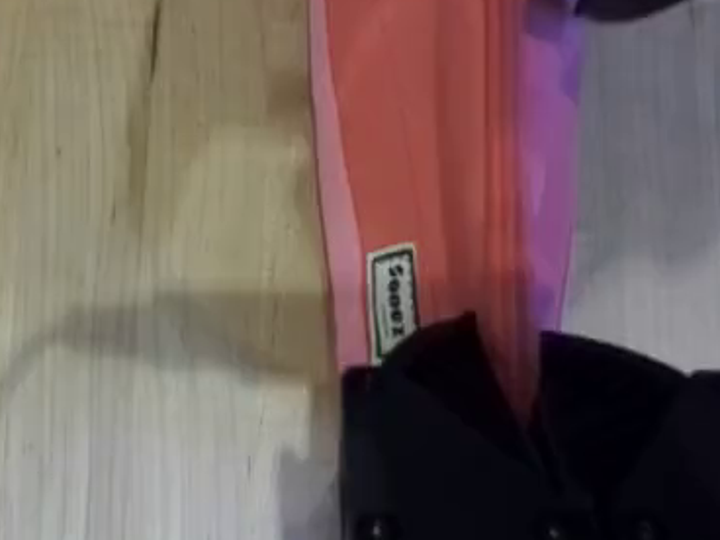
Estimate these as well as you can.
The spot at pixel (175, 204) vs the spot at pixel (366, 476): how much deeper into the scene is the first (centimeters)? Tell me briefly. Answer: Around 15.1 centimetres deeper.
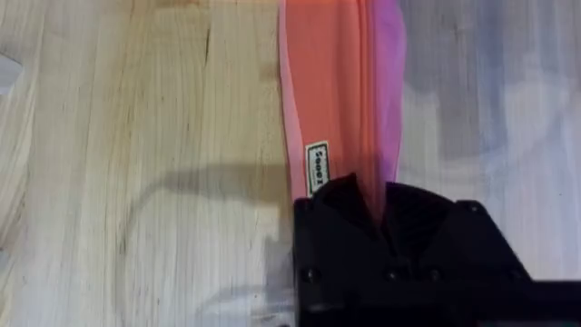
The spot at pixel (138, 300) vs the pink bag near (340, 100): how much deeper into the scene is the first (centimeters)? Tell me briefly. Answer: Around 4.8 centimetres deeper.
